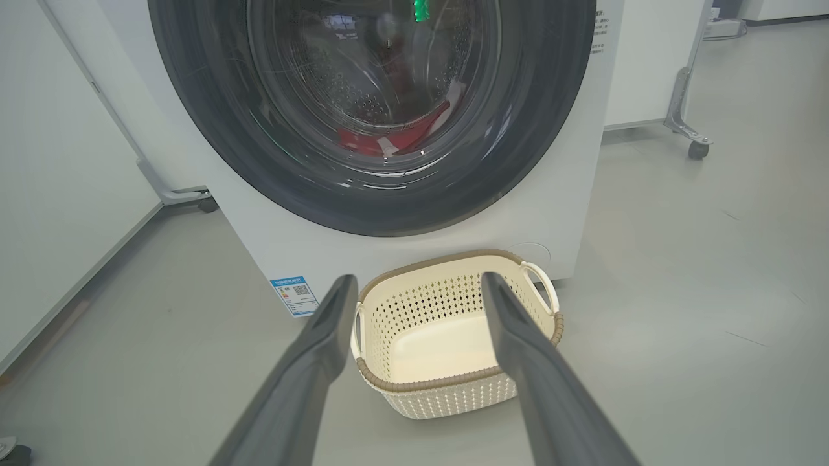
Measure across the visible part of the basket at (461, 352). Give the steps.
Real span ≈ 23.2 cm
Endpoints: (438, 258), (475, 408)
Apparent span = √((475 - 438)² + (408 - 258)²) = 154 px
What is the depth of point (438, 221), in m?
0.462
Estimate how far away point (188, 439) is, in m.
0.478
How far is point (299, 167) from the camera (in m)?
0.429
